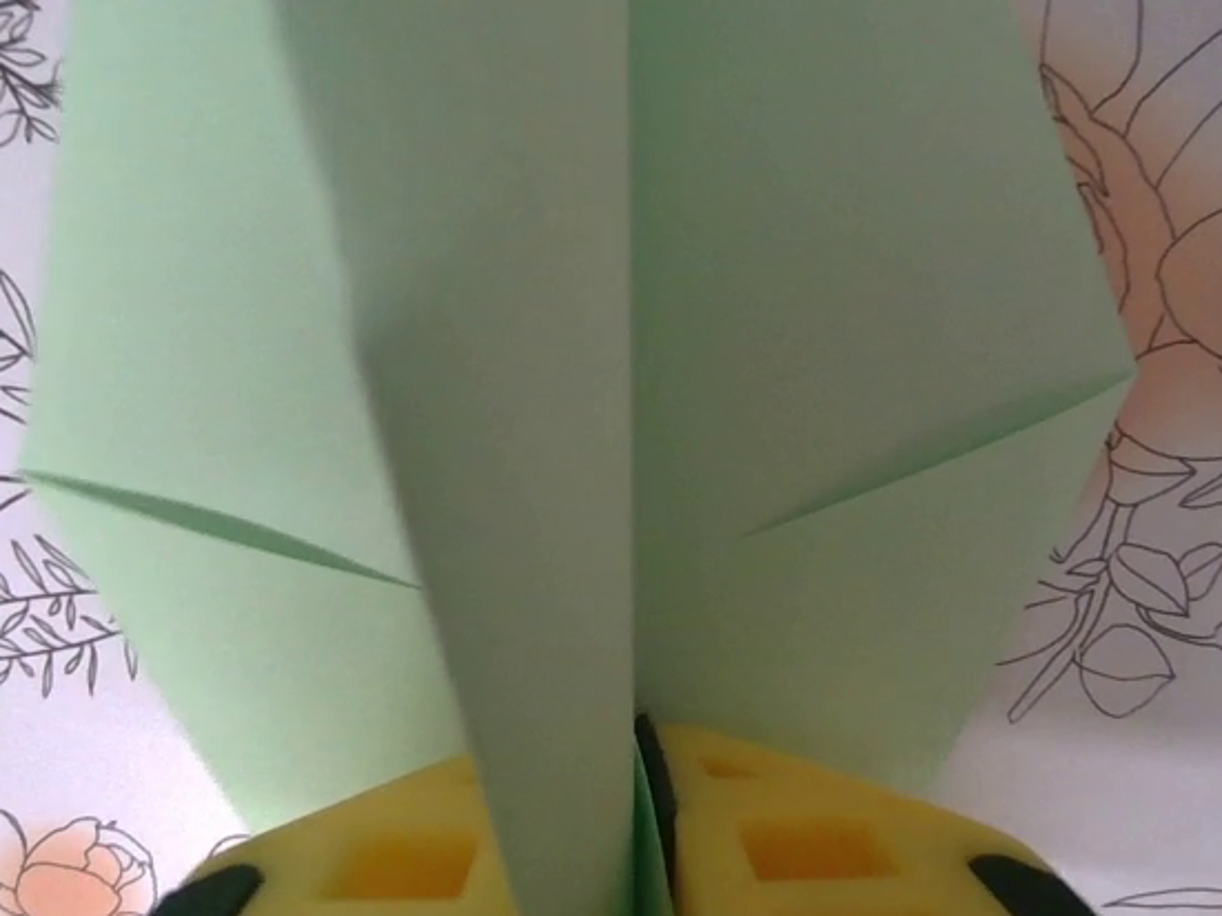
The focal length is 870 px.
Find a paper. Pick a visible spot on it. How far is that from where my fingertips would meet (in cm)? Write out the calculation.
Where the fingertips would meet: pixel (612, 764), depth ~ 9.3 cm
Paper: pixel (650, 211), depth ~ 8.3 cm
Ahead = object depth - fingertip depth = 8.3 - 9.3 = -1.0 cm
Right of the fingertips ~ 0.4 cm
Down from the fingertips ~ -5.7 cm
Total distance = sqrt(ahead**2 + right**2 + down**2) = sqrt((-1.0)**2 + 0.4**2 + (-5.7)**2) = 5.8 cm
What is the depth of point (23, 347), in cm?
9.0
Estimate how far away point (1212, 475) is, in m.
0.081
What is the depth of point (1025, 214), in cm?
7.8
